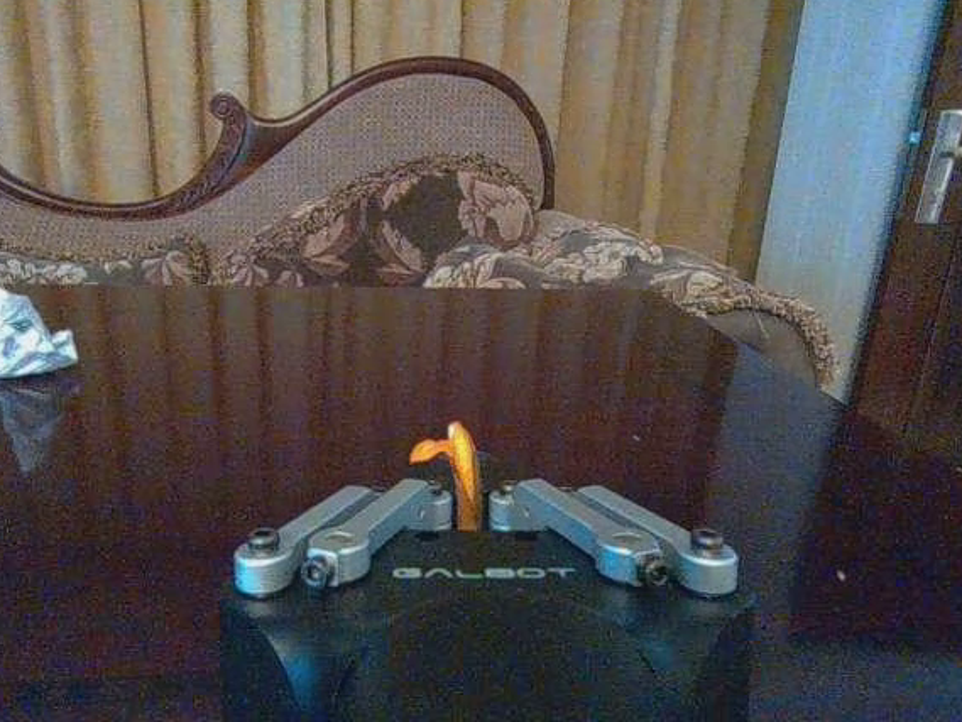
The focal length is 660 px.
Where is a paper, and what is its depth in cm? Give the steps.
Pixel: (17, 349)
Opposite edges: (4, 378), (38, 313)
Apparent size = √((38 - 4)² + (378 - 313)²) = 73 px
Physical size ≈ 3.4 cm
Distance from the camera = focal length × physical size / apparent size = 660 × 3.4 / 73 = 30.7 cm
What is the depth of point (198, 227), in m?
1.572
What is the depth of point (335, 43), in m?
2.042
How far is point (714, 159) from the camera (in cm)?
232.6
